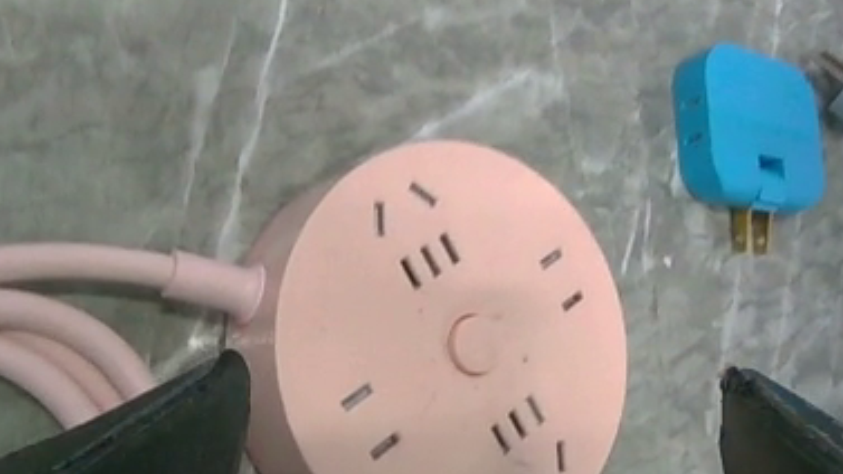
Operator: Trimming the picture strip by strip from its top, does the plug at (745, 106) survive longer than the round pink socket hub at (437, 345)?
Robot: No
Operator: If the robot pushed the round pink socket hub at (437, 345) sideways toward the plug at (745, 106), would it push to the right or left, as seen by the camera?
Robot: Right
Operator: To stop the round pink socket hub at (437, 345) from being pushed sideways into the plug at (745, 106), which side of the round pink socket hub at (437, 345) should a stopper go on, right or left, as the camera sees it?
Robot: Right
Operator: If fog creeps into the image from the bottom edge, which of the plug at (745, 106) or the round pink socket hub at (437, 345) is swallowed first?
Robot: The round pink socket hub
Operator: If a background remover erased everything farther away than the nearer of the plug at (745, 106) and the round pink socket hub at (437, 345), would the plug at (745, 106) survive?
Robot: No
